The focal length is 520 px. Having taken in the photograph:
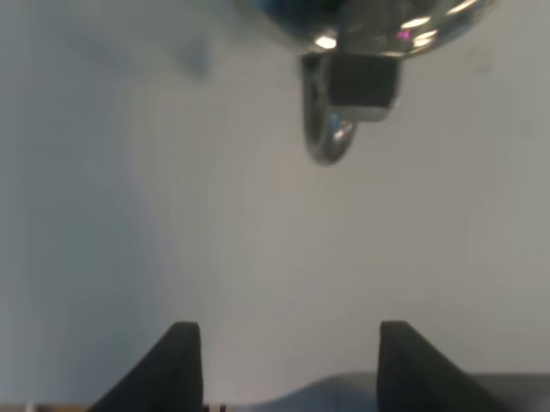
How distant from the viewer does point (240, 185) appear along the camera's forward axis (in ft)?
0.810

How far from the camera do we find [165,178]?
245mm

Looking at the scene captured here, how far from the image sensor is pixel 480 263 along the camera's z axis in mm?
266

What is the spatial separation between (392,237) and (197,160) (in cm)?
10.2

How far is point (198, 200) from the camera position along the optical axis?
0.820ft

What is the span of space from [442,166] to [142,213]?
14.3 cm

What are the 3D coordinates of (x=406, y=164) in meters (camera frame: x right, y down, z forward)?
(0.061, -0.018, 0.242)

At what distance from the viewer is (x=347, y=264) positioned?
0.870 feet

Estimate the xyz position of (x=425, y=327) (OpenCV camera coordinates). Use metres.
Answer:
(0.081, 0.066, 0.282)

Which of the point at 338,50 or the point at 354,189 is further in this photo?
the point at 354,189

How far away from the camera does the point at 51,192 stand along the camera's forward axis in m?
0.249

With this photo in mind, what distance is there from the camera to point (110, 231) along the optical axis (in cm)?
25.7

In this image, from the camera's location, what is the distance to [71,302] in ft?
0.903

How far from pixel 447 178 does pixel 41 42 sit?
188mm

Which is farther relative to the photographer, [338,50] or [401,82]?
[401,82]

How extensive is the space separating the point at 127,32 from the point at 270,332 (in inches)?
6.53
